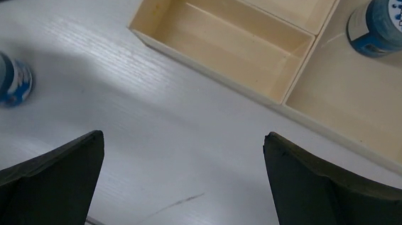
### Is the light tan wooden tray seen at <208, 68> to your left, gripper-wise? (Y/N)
N

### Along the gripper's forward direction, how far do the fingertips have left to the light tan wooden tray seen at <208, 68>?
Counting only the direction the gripper points, the light tan wooden tray seen at <208, 68> is ahead of the jaw tips by 11.4cm.

